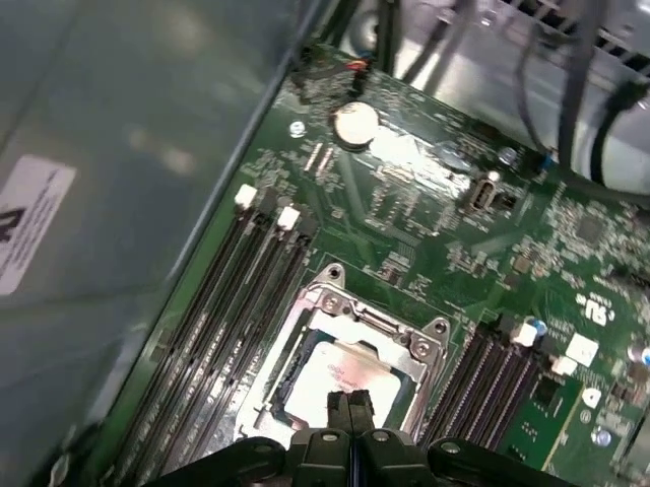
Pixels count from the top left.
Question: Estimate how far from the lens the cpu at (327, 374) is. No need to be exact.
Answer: I'd estimate 18cm.

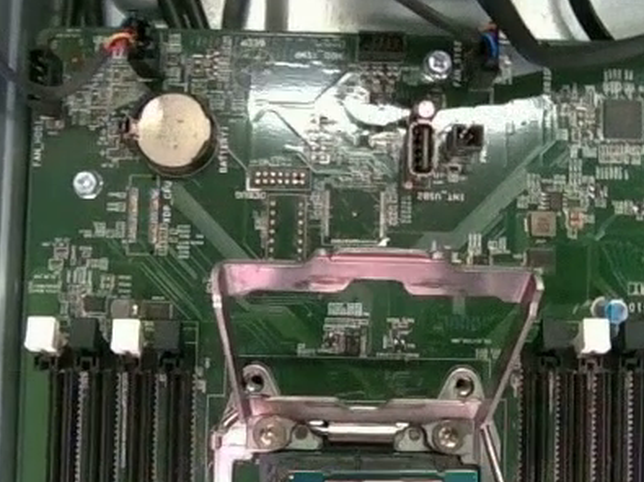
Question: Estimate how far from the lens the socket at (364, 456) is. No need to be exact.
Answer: I'd estimate 16cm.

